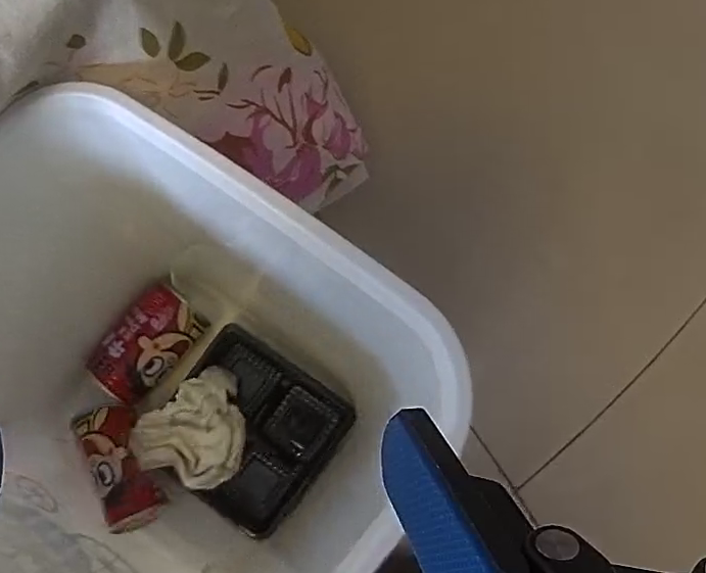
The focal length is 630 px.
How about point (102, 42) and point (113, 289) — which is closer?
point (102, 42)

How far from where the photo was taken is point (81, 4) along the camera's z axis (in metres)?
0.192

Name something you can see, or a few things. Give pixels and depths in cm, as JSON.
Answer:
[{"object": "black plastic tray", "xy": [292, 425], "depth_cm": 42.8}, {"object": "crumpled tissue", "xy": [195, 430], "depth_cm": 40.7}, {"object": "white bin", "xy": [394, 294], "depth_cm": 21.4}]

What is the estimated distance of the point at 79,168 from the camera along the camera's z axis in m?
0.263

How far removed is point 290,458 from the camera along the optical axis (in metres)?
0.423

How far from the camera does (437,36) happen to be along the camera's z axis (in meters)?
0.529

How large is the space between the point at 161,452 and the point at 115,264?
13.2 cm

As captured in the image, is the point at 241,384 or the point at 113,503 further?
the point at 241,384

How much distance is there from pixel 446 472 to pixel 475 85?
480 millimetres

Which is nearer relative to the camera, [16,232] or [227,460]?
[16,232]

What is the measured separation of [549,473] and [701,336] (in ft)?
0.607

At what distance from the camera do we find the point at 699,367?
1.608 feet

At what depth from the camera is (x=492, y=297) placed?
0.486 m

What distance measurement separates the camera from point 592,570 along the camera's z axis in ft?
0.243

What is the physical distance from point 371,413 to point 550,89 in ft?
1.091

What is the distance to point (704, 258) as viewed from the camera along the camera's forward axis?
20.06 inches

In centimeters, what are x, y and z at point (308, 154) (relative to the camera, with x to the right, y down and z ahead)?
(-2.5, -7.6, 36.2)

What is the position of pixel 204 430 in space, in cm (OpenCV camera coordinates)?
(-9.7, 9.8, 41.0)
